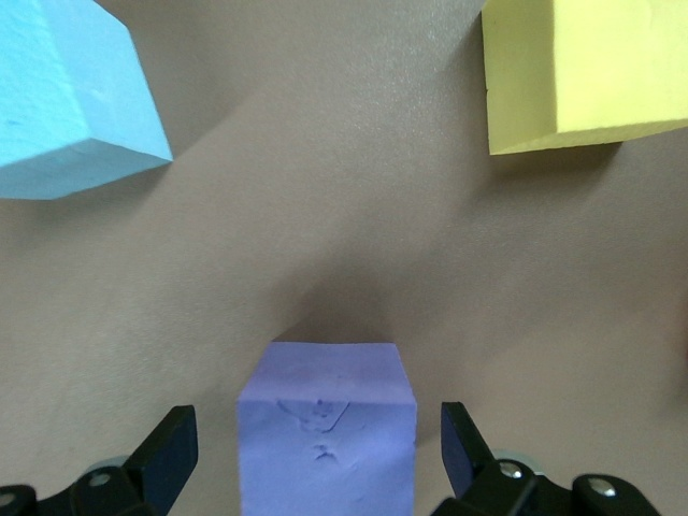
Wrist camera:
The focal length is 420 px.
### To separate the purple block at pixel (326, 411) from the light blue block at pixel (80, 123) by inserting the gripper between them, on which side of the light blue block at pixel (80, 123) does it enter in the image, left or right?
right

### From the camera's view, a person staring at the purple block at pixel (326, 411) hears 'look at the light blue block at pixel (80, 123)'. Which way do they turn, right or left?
left

